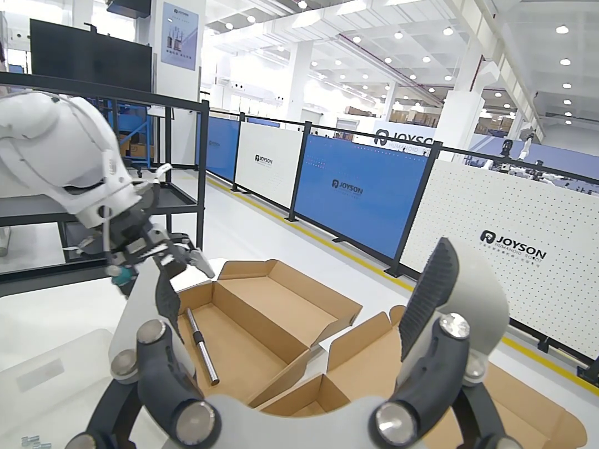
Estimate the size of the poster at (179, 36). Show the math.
True size ≈ 54.6 cm
Opposite edges: (178, 66), (181, 8)
Size in pixels = √((181 - 178)² + (66 - 8)²) = 58 px
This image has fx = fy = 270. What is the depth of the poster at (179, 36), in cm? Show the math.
Depth = focal length · true size / size in pixels = 270 · 54.6 / 58 = 254.2 cm
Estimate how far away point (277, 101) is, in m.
5.792
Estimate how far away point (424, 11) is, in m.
3.372
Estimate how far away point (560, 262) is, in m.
1.346
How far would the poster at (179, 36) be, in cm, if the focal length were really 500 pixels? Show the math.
Depth = focal length · true size / size in pixels = 500 · 54.6 / 58 = 470.7 cm
